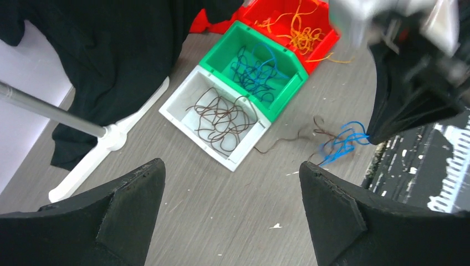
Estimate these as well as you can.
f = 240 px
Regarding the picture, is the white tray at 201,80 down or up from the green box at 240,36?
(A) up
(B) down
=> (B)
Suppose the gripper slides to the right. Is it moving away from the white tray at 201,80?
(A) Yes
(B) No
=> (A)
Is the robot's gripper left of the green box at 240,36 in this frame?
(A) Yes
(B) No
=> (A)
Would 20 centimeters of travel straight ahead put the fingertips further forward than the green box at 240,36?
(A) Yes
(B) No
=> (B)
